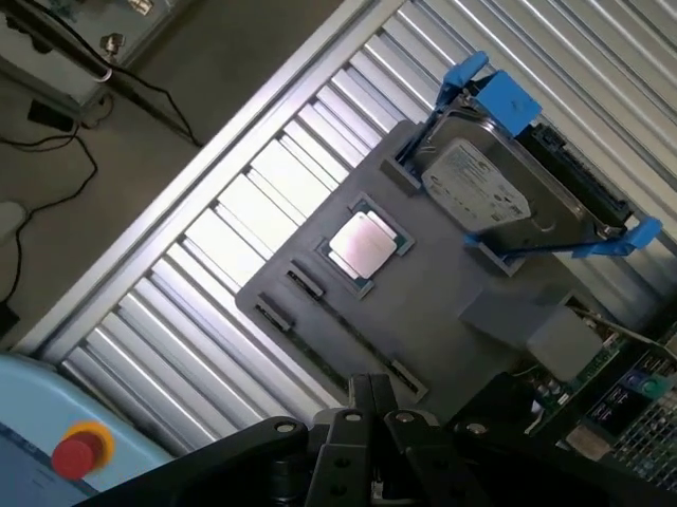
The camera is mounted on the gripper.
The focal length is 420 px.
Operator: How wide is the square silver processor @ (363,245) from the gripper's point of view?
Robot: ~0.049 meters
